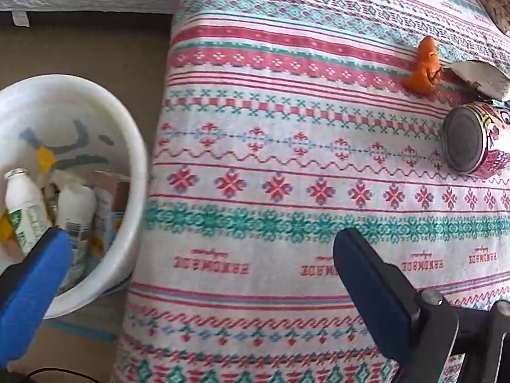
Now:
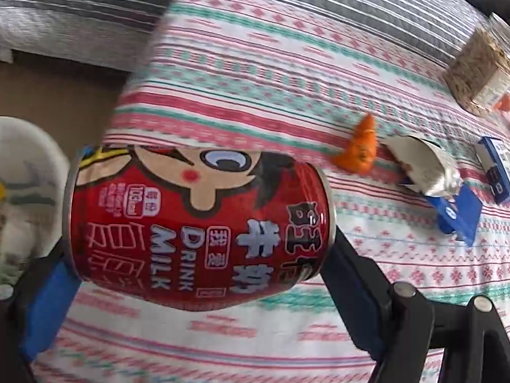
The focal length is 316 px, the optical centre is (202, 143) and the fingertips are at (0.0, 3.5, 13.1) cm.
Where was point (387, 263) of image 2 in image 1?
[465, 187]
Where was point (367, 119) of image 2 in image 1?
[427, 41]
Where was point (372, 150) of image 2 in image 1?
[437, 72]
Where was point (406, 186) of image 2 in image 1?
[473, 106]
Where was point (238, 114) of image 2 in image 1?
[304, 40]
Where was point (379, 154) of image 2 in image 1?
[442, 77]
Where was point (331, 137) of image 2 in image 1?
[397, 60]
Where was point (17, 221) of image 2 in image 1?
[74, 186]
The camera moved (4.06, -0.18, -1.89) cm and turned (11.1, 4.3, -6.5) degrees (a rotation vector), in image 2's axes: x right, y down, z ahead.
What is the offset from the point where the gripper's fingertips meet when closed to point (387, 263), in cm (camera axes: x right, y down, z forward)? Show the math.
Same point in image 1: (465, 187)
Lens distortion: too large to triangulate
Depth ≈ 20.4 cm
Right of the camera ≈ 14.7 cm
Down from the camera ≈ 9.5 cm
From the fingertips = (right, down, depth) − fingertips = (14.7, 9.5, 20.4) − (0.0, 3.5, 13.1) = (14.7, 6.0, 7.3) cm
Between the fingers? no
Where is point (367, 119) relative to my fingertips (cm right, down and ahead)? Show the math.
Same point in image 1: (427, 41)
Lens distortion: too large to triangulate
Depth ≈ 27.4 cm
Right of the camera ≈ 15.9 cm
Down from the camera ≈ -2.3 cm
From the fingertips = (right, down, depth) − fingertips = (15.9, -2.3, 27.4) − (0.0, 3.5, 13.1) = (15.9, -5.8, 14.3) cm
Between the fingers? no
